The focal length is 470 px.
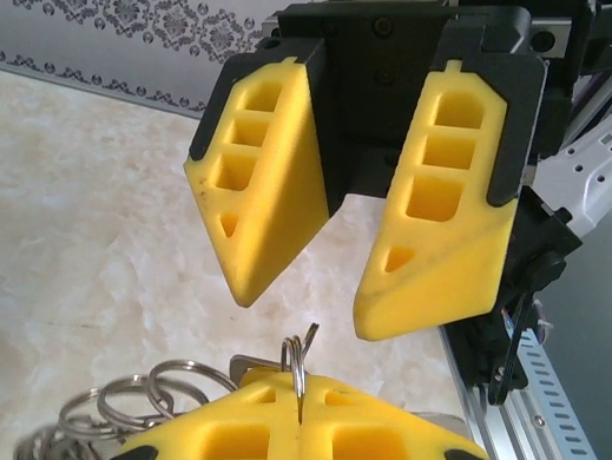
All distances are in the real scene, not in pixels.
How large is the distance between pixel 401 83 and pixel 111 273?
1.051ft

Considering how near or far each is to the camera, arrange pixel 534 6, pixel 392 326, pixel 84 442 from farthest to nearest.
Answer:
1. pixel 84 442
2. pixel 534 6
3. pixel 392 326

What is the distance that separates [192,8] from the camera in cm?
57.4

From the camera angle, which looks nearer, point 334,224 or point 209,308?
point 209,308

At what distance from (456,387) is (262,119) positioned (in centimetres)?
37.9

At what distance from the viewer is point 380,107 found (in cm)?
14.8

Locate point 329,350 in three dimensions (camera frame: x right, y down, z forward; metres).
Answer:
(0.020, 0.105, 0.405)

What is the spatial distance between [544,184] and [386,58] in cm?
31.8

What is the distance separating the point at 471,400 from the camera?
0.419 m

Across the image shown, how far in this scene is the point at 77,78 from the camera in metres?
0.624

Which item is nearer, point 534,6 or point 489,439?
point 534,6

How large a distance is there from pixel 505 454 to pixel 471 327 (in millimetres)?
119

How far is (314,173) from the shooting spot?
5.61 inches

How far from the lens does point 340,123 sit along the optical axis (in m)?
0.158

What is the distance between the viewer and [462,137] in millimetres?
103

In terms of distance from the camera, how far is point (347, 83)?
0.147 m

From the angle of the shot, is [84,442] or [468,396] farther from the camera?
[468,396]

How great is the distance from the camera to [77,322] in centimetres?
34.4

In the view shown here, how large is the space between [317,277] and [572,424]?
27.8 centimetres

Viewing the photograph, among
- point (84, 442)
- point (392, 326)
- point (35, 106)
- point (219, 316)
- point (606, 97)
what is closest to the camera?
point (392, 326)

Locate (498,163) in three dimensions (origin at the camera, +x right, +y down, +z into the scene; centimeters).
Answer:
(4.0, -1.4, 9.8)

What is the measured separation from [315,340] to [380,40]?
314 millimetres

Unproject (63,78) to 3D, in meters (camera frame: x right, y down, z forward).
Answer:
(-0.331, -0.207, 0.622)
